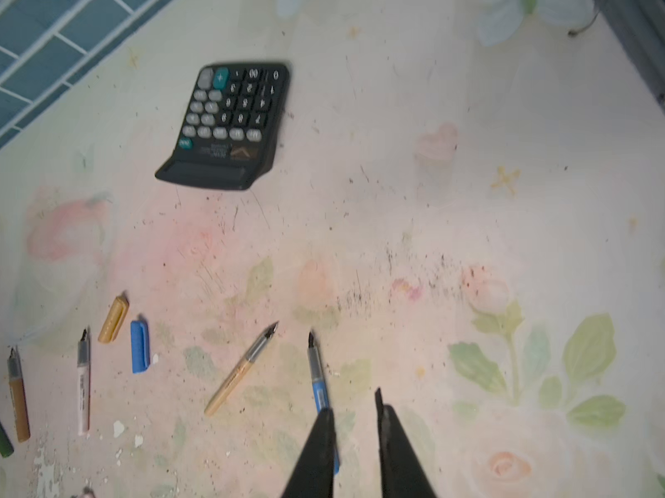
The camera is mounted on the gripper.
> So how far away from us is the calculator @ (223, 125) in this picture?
0.319 metres
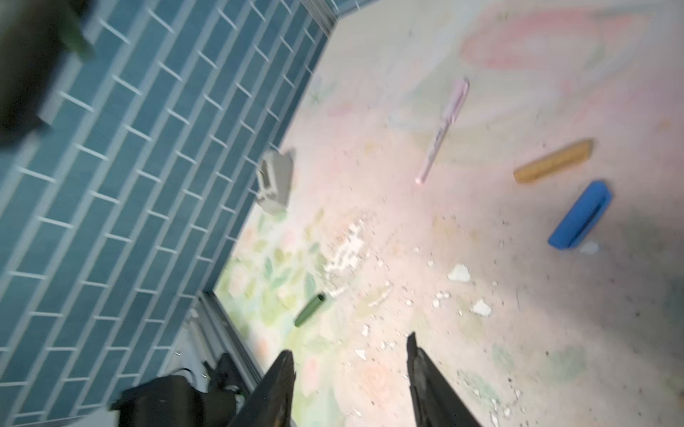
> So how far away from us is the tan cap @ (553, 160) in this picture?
0.220 metres
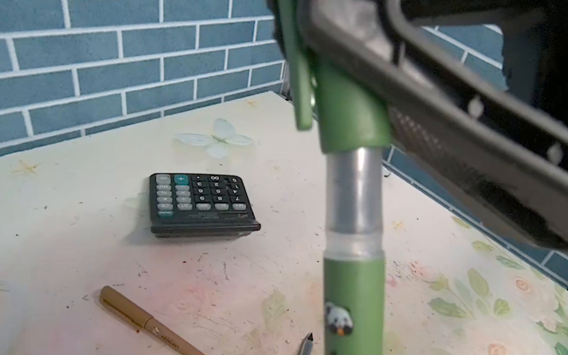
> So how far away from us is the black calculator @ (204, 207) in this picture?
0.525 metres
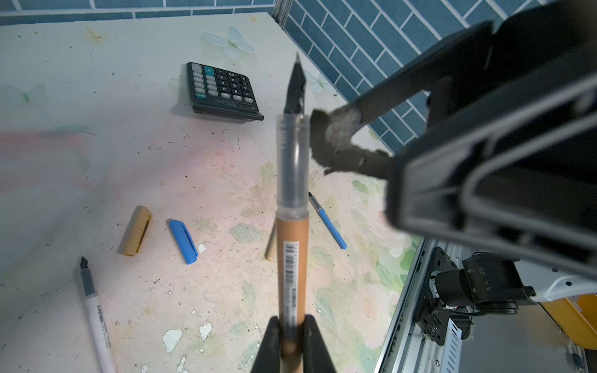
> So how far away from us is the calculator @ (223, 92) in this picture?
0.381 metres
